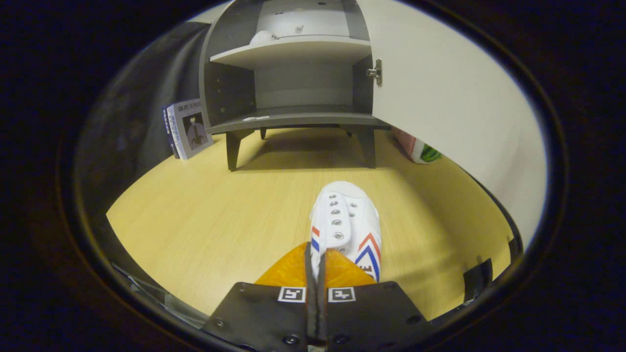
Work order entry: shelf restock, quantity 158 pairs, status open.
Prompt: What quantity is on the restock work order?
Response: The work order lists 158 pairs.

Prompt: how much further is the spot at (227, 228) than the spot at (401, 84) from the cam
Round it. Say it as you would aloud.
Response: five centimetres

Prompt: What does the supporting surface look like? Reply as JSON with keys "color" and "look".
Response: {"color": "light tan", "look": "wood-like"}

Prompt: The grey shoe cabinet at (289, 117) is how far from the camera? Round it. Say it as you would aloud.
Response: twenty-seven centimetres

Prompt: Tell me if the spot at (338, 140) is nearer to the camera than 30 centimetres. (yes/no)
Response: no

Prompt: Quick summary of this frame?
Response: A wrist or gripper camera looks past orange-tipped jaws at a white lace-up style shoe, with an open grey cabinet on legs behind it.

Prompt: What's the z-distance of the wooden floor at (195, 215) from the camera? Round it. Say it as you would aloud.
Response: twenty-two centimetres

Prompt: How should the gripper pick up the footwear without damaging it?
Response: Gently, without crushing the upper.

